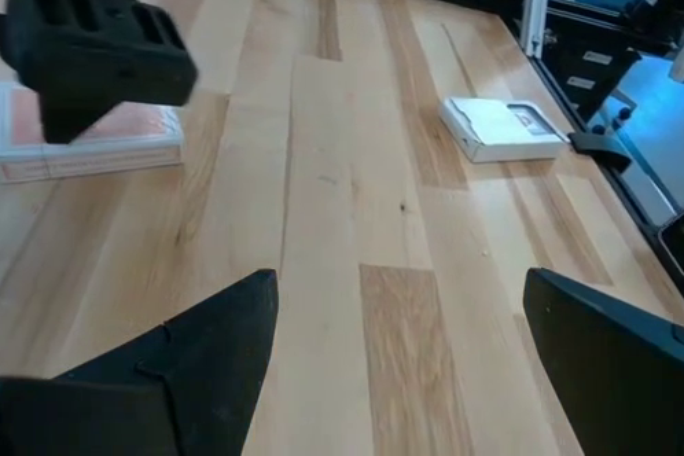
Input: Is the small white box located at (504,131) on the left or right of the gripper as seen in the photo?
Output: Right
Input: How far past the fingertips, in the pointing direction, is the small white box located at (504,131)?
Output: 261 millimeters
